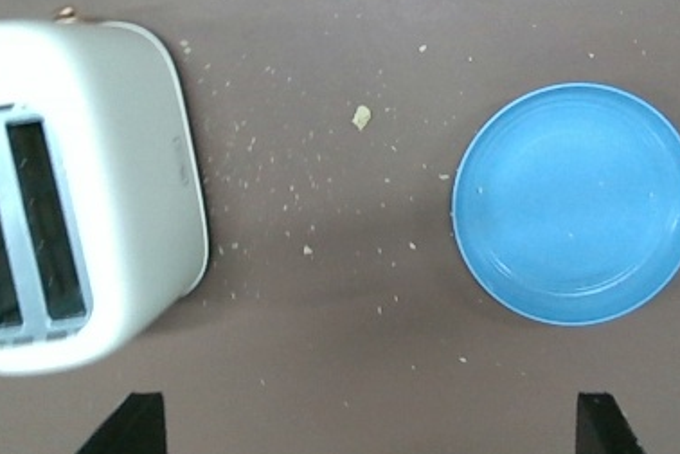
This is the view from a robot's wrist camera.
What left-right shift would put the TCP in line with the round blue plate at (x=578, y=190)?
Right 14.3cm.
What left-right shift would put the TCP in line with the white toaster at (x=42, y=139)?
Left 23.3cm.
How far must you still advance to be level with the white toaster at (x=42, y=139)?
28.8cm.
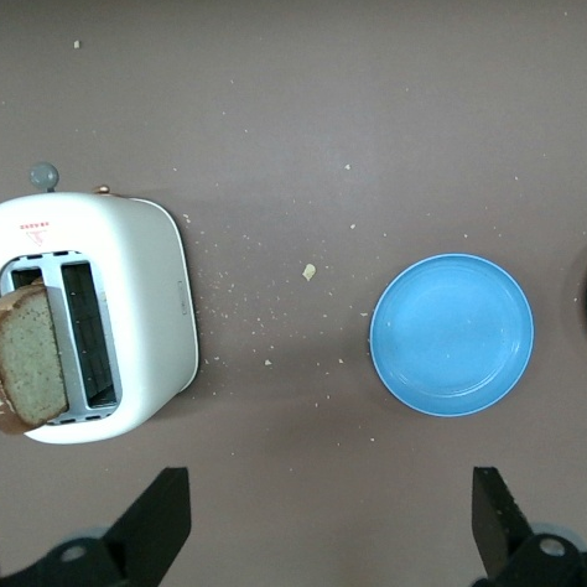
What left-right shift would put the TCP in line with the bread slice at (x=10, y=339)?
Left 25.6cm.
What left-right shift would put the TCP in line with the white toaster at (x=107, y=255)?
Left 21.0cm.
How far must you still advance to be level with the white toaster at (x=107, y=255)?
25.3cm.
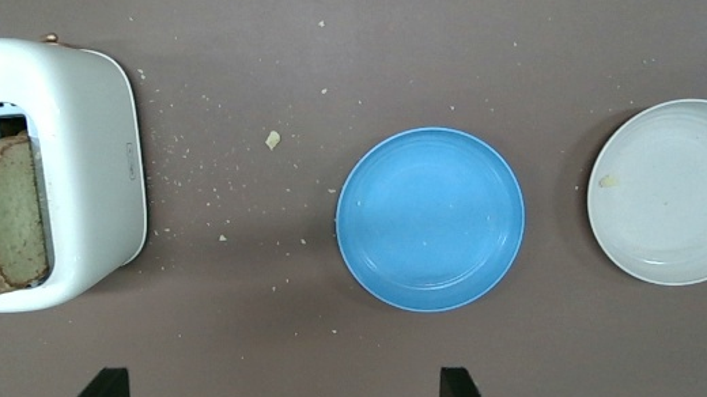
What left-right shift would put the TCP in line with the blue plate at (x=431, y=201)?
Right 13.1cm.
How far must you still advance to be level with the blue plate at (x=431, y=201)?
41.2cm.
